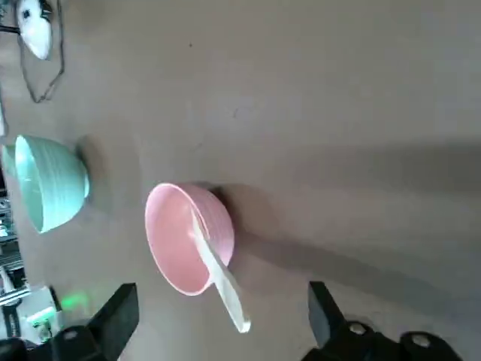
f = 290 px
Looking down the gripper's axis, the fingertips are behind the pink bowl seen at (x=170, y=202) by 185 mm.
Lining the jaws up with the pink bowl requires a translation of 74 mm left and 9 mm up.
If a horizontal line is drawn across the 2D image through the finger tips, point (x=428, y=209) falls above it.
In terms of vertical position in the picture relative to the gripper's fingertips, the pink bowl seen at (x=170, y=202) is further up.
